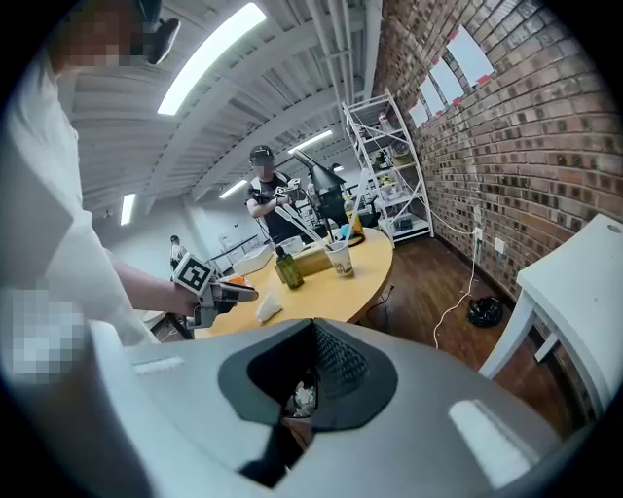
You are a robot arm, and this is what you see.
- Next, the distance between the spot at column 293, row 253 and the spot at column 301, row 169. Use metres. Answer in JSON.
- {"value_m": 4.51}
- Next, the distance between the spot at column 421, row 192 and the spot at column 274, row 310. Use metres. Answer in JSON.
- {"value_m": 2.16}
- Next, the distance between the spot at column 191, row 164 and the spot at column 212, row 195. Use metres. Answer in JSON.
- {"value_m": 1.91}
- The spot at column 293, row 253 — depth? Use metres. Answer in JSON.
- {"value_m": 0.57}
- For this image, is the camera closer to the spot at column 421, row 192 or not, when compared with the spot at column 274, row 310? Answer in JSON.
- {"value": false}
